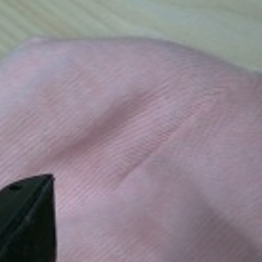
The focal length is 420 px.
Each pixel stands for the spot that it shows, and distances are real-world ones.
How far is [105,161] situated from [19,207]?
0.257ft

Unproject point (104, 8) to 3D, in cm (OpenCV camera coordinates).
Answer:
(-1.3, -6.0, 21.4)

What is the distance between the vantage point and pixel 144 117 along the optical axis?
0.15 metres

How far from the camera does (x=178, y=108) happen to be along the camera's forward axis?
0.15 meters

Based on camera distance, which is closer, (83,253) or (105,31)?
(83,253)

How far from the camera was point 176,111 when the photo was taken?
149 millimetres

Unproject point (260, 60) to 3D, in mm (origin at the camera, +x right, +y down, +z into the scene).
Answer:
(56, -30, 181)

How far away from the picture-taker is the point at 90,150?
0.16m

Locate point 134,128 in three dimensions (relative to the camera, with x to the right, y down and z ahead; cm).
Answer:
(0.2, 0.0, 15.5)

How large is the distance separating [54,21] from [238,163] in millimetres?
129

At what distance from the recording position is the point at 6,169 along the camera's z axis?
0.17 metres

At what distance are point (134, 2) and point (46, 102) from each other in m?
0.08

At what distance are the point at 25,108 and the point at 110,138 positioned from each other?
34 millimetres

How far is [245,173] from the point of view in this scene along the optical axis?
0.14 m

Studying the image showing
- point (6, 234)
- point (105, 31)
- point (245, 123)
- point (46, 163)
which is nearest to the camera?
point (6, 234)

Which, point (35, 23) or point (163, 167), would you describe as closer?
point (163, 167)

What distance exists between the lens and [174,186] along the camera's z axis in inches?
5.72

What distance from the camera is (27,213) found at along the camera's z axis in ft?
0.27

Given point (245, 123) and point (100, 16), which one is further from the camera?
point (100, 16)

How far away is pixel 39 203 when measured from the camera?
86 mm

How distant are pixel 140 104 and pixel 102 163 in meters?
0.03

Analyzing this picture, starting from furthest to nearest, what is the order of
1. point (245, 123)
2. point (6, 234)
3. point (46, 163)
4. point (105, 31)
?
point (105, 31) → point (46, 163) → point (245, 123) → point (6, 234)
